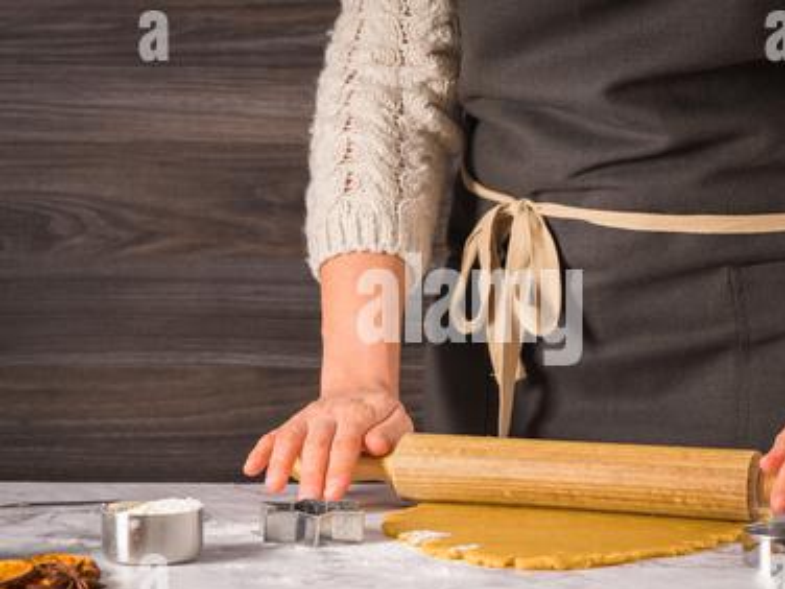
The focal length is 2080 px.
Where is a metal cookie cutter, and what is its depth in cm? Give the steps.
Location: (312, 523)
Edge pixels: (262, 521), (364, 523)
Apparent size = √((364 − 262)² + (523 − 521)²) = 102 px
True size ≈ 6.8 cm
Distance from the camera = focal length × true size / apparent size = 2080 × 6.8 / 102 = 138.7 cm
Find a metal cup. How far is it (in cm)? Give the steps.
Location: (149, 535)
Edge pixels: (101, 531), (201, 539)
Apparent size = √((201 − 101)² + (539 − 531)²) = 100 px
True size ≈ 6.4 cm
Distance from the camera = focal length × true size / apparent size = 2080 × 6.4 / 100 = 133.1 cm
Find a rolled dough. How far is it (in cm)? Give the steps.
Location: (550, 533)
Edge pixels: (383, 529), (733, 537)
Apparent size = √((733 − 383)² + (537 − 529)²) = 350 px
True size ≈ 23.7 cm
Distance from the camera = focal length × true size / apparent size = 2080 × 23.7 / 350 = 140.8 cm
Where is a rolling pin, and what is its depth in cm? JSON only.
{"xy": [591, 475], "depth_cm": 145.8}
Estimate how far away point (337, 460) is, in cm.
153.7
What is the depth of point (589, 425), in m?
1.817
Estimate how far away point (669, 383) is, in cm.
179.3
